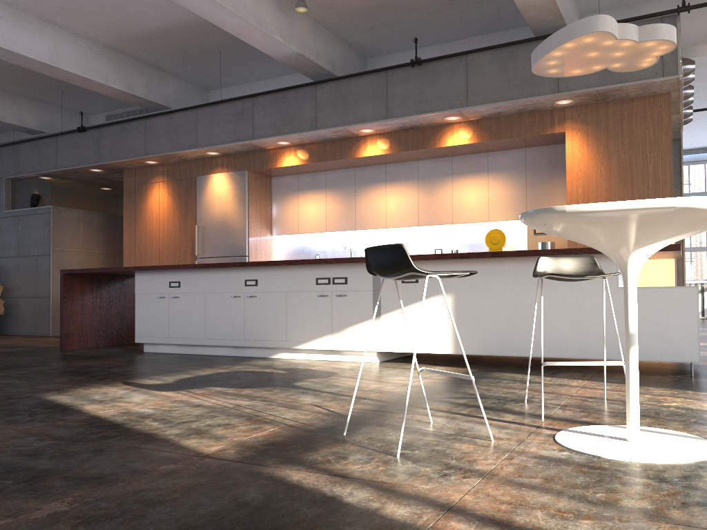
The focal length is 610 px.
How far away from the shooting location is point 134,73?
339 inches

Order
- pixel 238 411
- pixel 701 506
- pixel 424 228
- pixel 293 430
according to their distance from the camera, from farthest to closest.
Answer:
pixel 424 228 > pixel 238 411 > pixel 293 430 > pixel 701 506

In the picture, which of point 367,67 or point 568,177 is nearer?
point 568,177

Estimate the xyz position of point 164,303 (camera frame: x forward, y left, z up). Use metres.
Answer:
(6.70, 2.35, -0.27)

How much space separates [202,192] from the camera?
9.19 m

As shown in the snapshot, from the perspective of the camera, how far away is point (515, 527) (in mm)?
1618

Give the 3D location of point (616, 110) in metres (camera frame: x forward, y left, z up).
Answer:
(6.64, -2.57, 1.82)

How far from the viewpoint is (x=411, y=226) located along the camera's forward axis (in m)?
8.30

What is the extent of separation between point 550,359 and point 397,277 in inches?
140

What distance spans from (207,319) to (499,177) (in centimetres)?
398

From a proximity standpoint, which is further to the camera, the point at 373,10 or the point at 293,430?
the point at 373,10

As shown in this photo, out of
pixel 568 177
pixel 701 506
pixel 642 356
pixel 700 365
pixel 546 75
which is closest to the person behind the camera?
pixel 701 506

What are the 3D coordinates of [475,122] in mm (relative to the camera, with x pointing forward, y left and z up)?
(7361, -1152, 1878)

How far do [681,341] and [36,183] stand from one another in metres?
10.2

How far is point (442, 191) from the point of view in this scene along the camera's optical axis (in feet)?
26.6

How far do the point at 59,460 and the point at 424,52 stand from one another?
286 inches

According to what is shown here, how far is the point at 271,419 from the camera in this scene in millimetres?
3072

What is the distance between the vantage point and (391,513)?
174cm

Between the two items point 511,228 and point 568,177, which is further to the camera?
point 511,228

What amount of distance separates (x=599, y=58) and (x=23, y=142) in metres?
9.34

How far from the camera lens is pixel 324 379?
4519 mm

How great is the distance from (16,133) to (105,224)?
10.6ft

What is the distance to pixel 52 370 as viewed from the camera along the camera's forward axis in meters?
5.21
